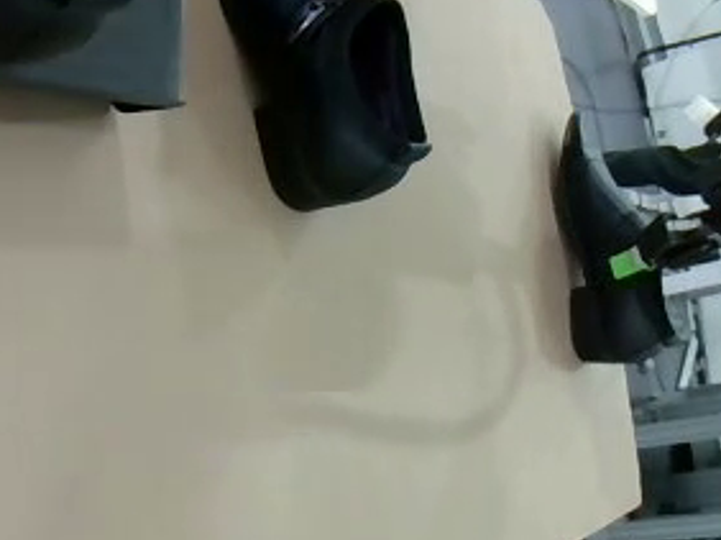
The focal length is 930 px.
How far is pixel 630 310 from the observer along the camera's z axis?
91.6 centimetres

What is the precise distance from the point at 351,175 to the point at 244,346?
0.426ft

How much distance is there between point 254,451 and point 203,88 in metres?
0.235

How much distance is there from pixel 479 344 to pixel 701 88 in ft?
13.046

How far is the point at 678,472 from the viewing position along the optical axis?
9.649 ft

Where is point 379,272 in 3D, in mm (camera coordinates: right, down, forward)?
(15, 2, 700)

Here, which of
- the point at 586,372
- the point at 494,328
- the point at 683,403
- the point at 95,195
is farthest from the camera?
the point at 683,403

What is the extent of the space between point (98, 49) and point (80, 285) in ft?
0.420

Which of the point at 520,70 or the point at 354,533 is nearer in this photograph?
the point at 354,533

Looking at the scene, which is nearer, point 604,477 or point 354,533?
point 354,533

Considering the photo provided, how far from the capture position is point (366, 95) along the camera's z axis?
60.7 centimetres

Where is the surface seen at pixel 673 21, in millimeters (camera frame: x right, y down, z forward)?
(1551, -1253, 4353)

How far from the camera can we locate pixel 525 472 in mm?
814

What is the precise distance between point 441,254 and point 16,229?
39.9cm

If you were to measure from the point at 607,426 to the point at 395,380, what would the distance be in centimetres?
38.9

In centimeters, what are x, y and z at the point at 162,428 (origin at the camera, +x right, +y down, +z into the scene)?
(-11.0, 8.7, 50.4)

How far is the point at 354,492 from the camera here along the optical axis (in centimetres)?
62.2

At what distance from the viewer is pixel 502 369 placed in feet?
2.678

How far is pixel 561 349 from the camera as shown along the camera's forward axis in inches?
36.13

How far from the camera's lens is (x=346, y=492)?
616 mm

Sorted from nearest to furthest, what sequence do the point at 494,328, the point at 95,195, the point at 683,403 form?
the point at 95,195 < the point at 494,328 < the point at 683,403

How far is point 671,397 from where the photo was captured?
3328mm
